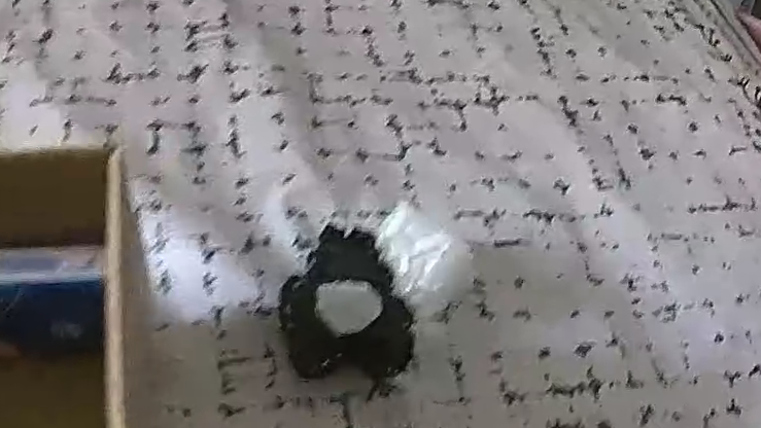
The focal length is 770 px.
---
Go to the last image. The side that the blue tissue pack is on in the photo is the left.
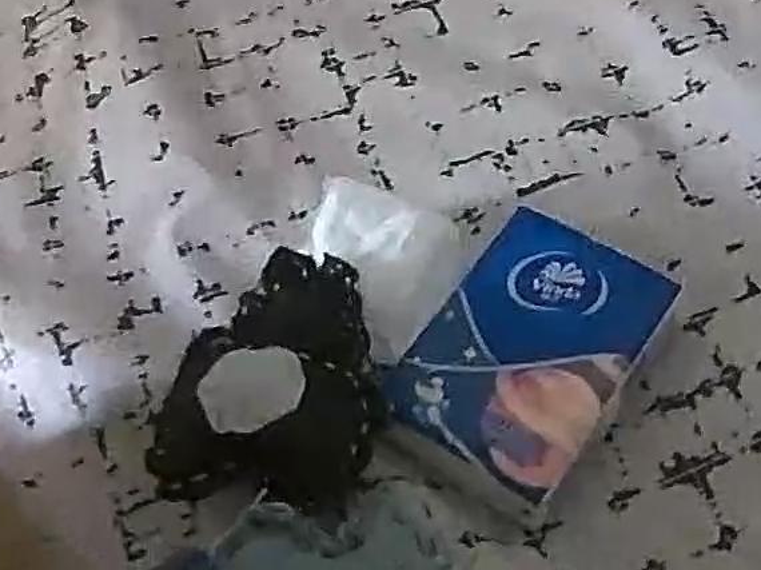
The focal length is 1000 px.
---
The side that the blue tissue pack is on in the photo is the right.
